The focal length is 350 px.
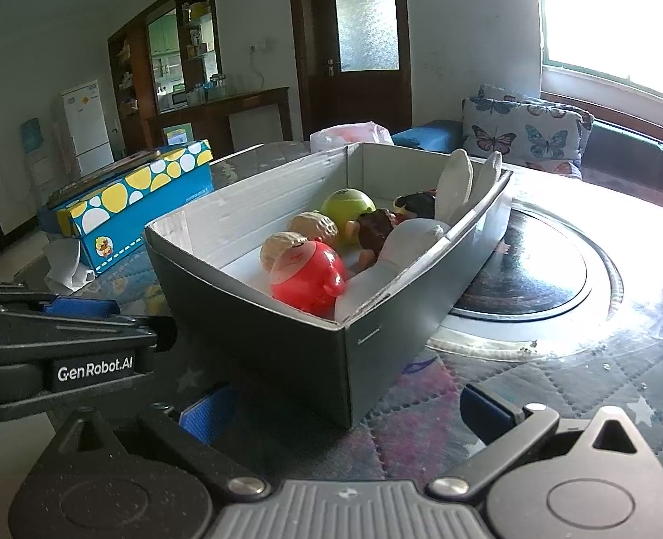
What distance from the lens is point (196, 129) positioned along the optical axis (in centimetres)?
282.9

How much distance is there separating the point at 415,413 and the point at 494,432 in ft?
0.25

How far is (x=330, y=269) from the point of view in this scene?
205 millimetres

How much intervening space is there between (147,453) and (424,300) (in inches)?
5.57

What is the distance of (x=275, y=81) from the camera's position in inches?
91.82

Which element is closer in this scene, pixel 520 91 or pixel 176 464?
pixel 176 464

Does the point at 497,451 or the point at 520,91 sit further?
the point at 520,91

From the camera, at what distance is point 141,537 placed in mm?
35

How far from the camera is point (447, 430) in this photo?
0.503 ft

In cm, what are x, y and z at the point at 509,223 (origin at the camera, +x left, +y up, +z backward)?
(-19.8, 5.5, -35.1)

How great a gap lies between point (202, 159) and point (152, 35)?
4214 mm

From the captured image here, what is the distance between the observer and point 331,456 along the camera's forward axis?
5.87 inches

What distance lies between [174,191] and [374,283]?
0.33m

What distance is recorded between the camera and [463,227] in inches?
7.65

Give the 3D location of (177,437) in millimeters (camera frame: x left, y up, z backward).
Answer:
(36, -38, -68)

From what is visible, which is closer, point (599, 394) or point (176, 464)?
point (176, 464)

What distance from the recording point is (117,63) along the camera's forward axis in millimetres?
3201

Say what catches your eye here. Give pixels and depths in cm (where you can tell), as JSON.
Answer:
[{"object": "box", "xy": [264, 347], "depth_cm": 16.1}, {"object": "round glass turntable", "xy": [535, 276]}]
